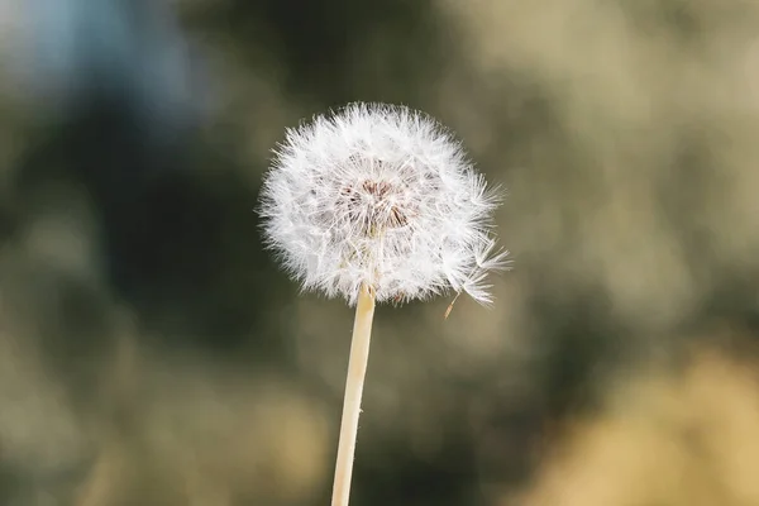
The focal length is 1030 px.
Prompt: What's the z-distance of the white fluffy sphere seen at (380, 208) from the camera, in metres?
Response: Close to 0.18 m.

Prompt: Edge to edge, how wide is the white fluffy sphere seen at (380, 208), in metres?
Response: It's about 0.04 m across.

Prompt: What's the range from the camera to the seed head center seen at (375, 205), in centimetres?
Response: I'd say 18 cm.

